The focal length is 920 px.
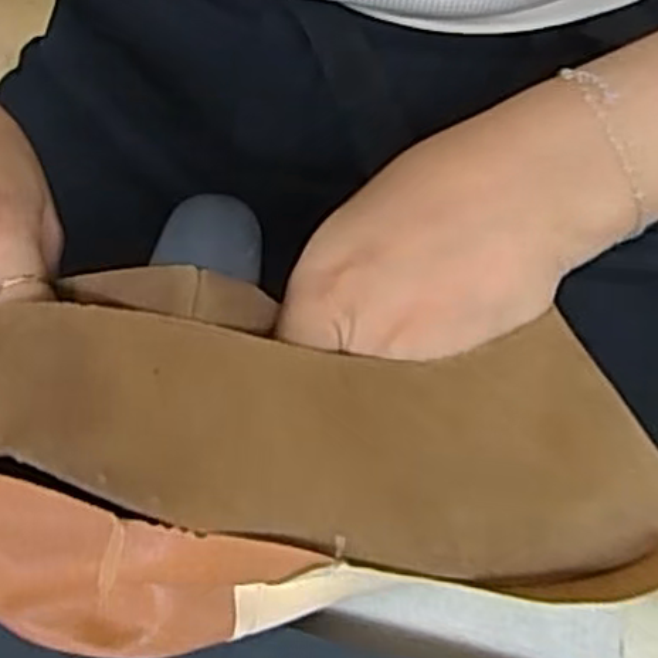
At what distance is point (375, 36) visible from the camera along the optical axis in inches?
14.27

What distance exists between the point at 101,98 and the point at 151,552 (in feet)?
0.930

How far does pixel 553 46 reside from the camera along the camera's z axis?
368 mm

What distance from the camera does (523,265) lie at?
28.0 centimetres

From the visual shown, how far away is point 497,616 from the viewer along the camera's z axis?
30.1 centimetres

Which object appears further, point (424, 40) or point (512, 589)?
point (424, 40)

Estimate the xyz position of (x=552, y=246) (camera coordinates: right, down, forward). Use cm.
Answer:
(6.5, -2.6, 28.2)

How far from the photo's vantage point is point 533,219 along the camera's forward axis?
27.9 centimetres

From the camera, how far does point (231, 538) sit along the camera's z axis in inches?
9.06

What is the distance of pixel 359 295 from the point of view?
26.9 centimetres

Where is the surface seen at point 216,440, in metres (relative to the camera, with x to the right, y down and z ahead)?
(-0.030, 0.028, 0.242)

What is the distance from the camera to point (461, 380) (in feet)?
0.885

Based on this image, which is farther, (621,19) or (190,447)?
(621,19)

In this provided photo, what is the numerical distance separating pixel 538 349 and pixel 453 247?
3.8 cm

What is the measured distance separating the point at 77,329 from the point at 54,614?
73 mm

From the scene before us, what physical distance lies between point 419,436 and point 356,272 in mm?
49

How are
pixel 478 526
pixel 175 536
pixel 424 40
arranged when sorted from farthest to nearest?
pixel 424 40 > pixel 478 526 > pixel 175 536

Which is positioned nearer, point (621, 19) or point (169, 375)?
point (169, 375)

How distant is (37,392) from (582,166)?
0.167 metres

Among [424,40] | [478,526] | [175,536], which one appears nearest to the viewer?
[175,536]

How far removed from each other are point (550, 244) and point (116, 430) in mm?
138

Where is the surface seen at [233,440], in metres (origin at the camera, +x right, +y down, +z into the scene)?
(-0.025, 0.028, 0.243)

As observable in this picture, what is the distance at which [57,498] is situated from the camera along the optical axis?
9.19 inches
